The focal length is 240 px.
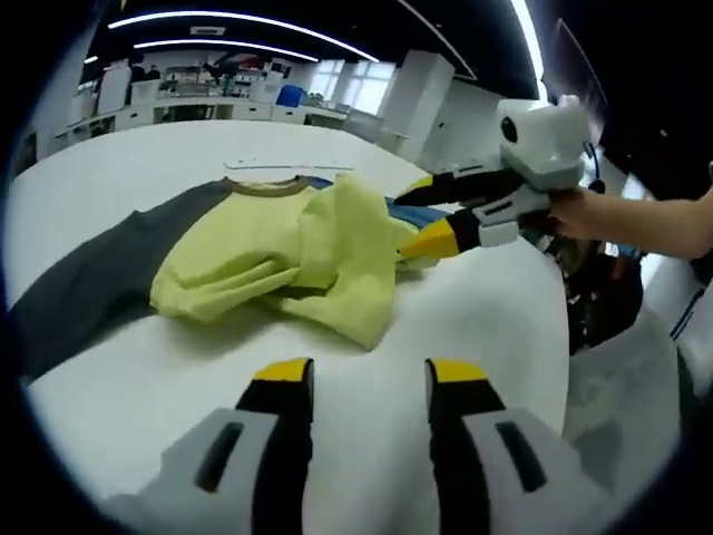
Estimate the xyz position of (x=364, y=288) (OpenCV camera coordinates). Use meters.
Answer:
(-0.002, 0.019, 0.180)

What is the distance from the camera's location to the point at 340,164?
1.746 ft

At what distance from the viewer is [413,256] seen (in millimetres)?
202

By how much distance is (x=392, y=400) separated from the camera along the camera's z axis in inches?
5.34

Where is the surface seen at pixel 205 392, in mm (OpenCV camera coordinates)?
(-91, 74, 94)

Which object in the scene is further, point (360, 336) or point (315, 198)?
point (315, 198)

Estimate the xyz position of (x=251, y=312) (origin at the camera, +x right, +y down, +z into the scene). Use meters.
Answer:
(-0.083, 0.035, 0.151)

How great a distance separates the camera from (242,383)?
11.0 cm

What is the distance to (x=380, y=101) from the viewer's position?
473.0 centimetres

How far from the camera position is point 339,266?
0.19 meters

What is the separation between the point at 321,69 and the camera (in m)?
5.20

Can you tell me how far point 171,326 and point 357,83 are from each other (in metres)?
6.85

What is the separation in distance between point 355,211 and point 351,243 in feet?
0.09

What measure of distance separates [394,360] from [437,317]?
0.07 m

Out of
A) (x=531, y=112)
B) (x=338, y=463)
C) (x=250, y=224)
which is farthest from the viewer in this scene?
(x=250, y=224)

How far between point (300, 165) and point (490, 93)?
5.56 meters

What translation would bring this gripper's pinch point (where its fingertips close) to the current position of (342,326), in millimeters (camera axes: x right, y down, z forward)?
(-14, -8, 31)

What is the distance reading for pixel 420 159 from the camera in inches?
198.44

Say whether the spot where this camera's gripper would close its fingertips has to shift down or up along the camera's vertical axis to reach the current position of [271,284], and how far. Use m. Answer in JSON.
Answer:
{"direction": "up", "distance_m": 0.036}

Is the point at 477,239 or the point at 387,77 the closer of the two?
the point at 477,239

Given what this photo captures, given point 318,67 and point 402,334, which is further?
point 318,67

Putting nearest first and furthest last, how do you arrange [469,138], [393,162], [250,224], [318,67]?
[250,224]
[393,162]
[469,138]
[318,67]

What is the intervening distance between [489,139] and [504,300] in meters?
5.16

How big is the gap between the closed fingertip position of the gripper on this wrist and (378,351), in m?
0.04

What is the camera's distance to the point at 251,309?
15.3 centimetres

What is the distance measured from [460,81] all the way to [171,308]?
611.3 cm

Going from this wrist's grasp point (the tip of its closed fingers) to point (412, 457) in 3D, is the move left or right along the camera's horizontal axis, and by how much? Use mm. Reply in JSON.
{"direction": "right", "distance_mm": 31}
